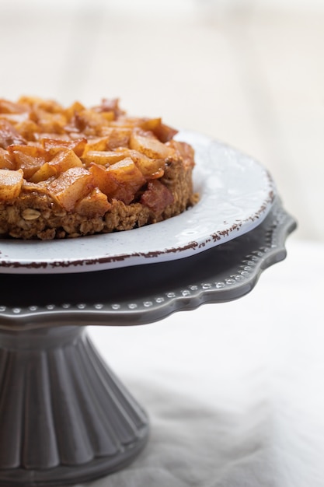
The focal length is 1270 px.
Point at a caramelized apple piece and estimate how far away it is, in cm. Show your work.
Location: (119, 180)
Edges: (90, 171), (144, 183)
Apparent span = sqrt((144 - 90)^2 + (183 - 171)^2) = 55 px
Actual span ≈ 3.0 cm
Depth = focal length * actual span / apparent span = 1270 * 3.0 / 55 = 69.3 cm
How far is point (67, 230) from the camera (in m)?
0.68
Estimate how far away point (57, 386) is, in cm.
78.9
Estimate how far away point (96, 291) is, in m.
0.65
